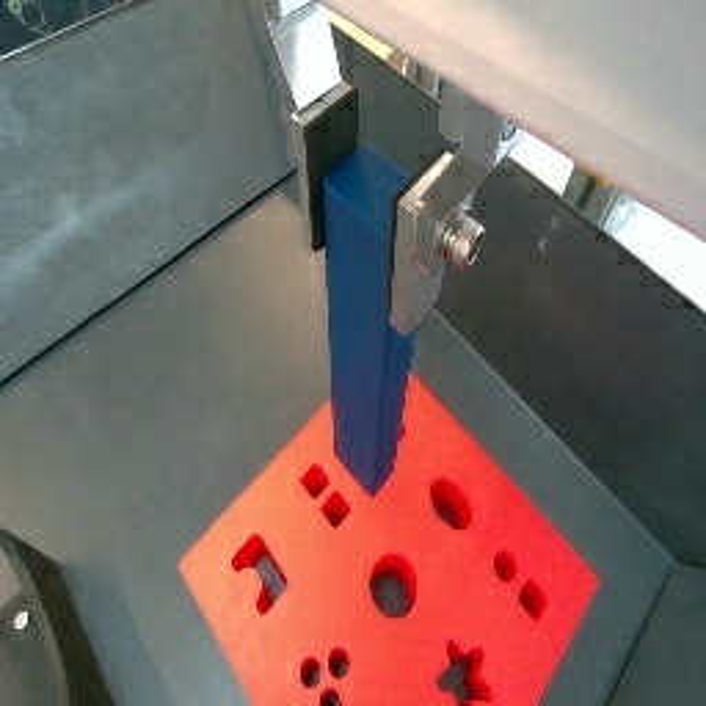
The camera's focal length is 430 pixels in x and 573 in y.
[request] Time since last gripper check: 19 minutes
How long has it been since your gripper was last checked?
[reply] It has been 19 minutes since the last gripper check.
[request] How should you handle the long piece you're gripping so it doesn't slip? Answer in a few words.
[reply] Keep a firm, steady grip.
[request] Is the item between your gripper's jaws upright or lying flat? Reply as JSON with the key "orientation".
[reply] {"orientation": "upright"}
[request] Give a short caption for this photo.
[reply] Gripper holding a blue bar over a red board
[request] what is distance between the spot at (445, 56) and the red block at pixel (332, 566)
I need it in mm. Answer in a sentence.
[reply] The 3D distance between the spot at (445, 56) and the red block at pixel (332, 566) comes to 298 mm.
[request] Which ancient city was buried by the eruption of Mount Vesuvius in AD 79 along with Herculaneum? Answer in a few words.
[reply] Pompeii
